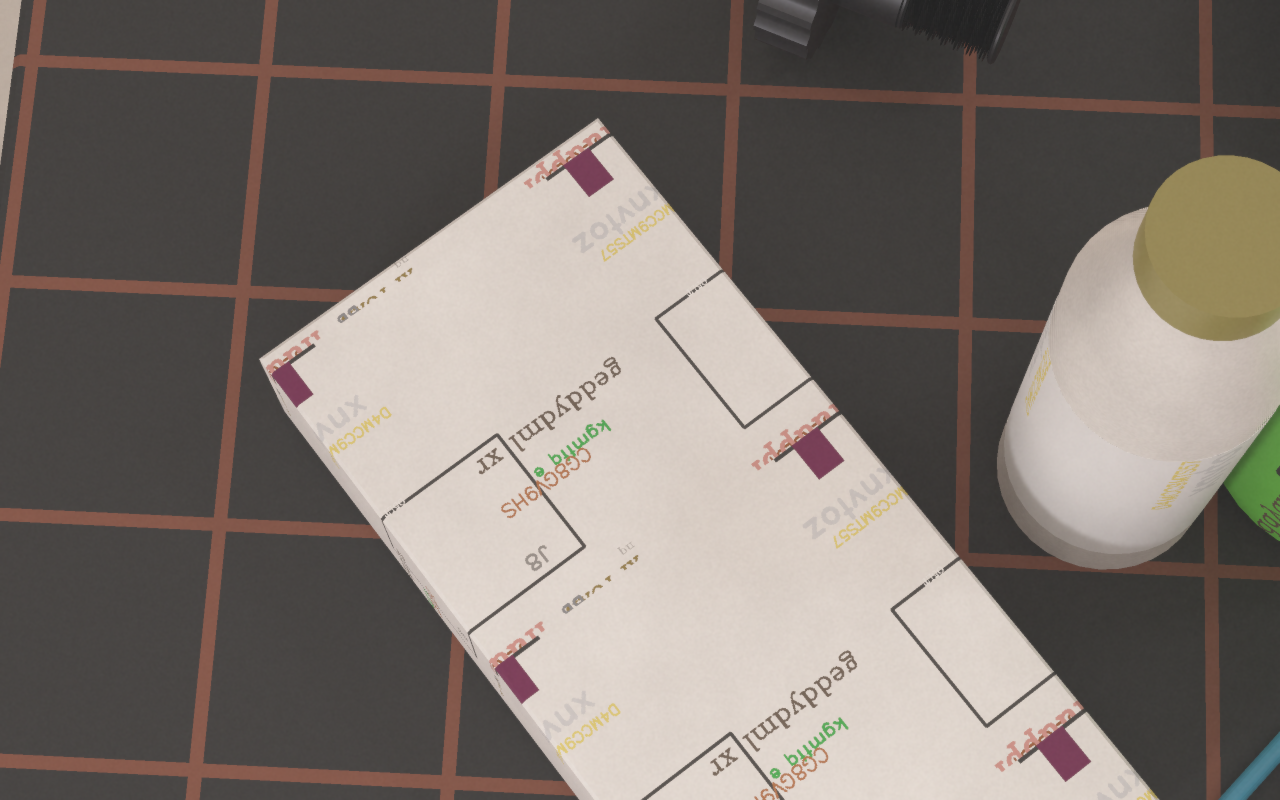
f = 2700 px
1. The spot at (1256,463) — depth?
From the viewpoint of this photo, the spot at (1256,463) is 57.8 cm away.
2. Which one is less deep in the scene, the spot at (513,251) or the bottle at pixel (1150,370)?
Of the spot at (513,251) and the bottle at pixel (1150,370), the one in front from the camera's view is the bottle at pixel (1150,370).
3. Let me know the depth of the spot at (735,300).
The camera sees the spot at (735,300) at a depth of 58.2 cm.
